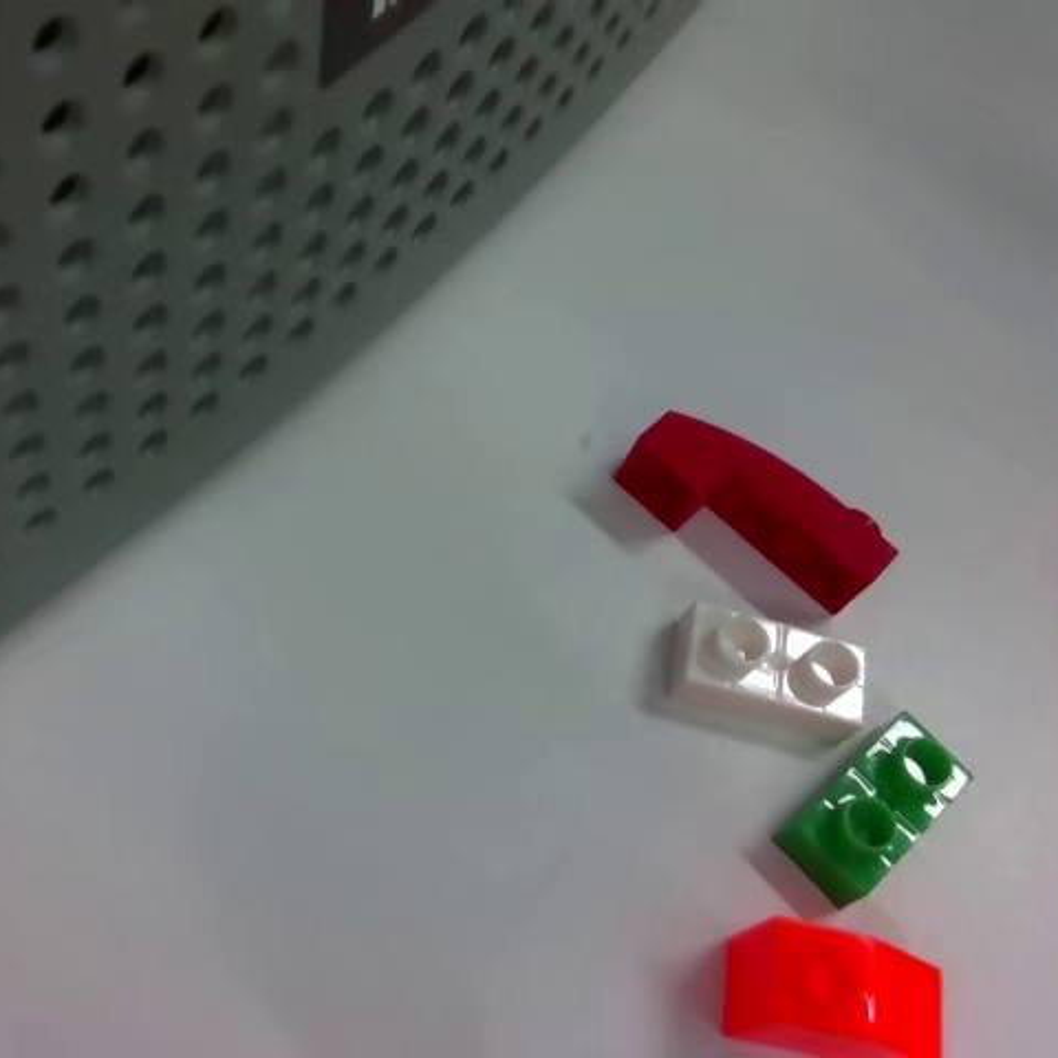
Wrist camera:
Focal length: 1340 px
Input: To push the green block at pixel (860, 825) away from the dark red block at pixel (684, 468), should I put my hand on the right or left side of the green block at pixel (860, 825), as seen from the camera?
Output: Left.
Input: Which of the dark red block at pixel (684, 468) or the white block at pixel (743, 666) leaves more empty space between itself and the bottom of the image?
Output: The dark red block.
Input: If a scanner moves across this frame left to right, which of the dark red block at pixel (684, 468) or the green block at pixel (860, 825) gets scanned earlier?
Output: The dark red block.
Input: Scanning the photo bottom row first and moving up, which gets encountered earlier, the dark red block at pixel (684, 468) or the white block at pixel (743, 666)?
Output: The white block.
